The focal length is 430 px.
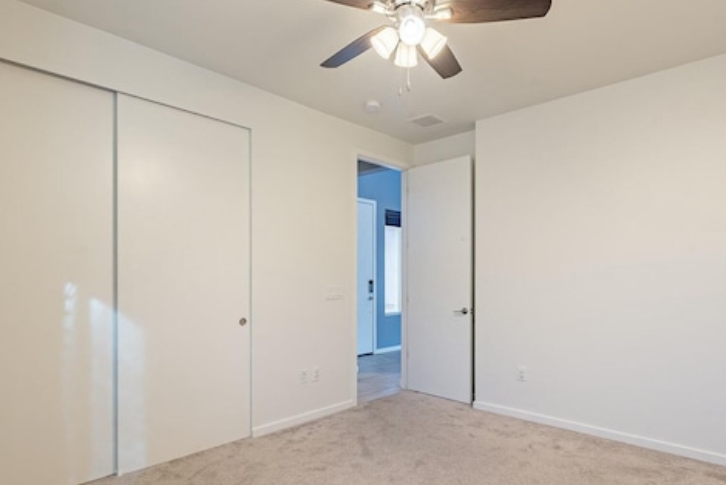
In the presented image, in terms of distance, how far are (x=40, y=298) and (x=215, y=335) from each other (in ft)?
3.37

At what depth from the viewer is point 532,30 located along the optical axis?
2519mm

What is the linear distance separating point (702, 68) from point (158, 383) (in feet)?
13.6

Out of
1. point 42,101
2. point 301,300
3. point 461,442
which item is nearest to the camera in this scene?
point 42,101

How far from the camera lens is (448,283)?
4178mm

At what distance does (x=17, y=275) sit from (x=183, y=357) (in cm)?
102

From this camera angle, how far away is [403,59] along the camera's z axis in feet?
7.24

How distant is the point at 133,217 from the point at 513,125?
120 inches

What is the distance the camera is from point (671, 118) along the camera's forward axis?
2901 mm

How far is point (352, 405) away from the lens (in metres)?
3.94

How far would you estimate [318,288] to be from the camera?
3.79m

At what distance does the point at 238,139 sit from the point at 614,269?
3.00 meters

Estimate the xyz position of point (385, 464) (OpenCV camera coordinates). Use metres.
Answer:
(0.15, 1.46, 2.71)

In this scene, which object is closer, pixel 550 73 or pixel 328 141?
pixel 550 73

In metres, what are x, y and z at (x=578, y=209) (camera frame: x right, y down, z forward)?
(1.72, -0.26, 3.32)

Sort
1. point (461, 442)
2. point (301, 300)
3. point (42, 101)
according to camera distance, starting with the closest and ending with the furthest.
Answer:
point (42, 101) → point (461, 442) → point (301, 300)

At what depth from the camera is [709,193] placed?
2.70m

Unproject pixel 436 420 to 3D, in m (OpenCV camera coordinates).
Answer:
(0.63, 1.53, 3.51)

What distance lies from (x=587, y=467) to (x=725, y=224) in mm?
1807

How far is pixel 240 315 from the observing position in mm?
3253

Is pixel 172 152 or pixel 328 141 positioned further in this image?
pixel 328 141

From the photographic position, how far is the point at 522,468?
2.59m

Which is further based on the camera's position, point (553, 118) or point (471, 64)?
point (553, 118)
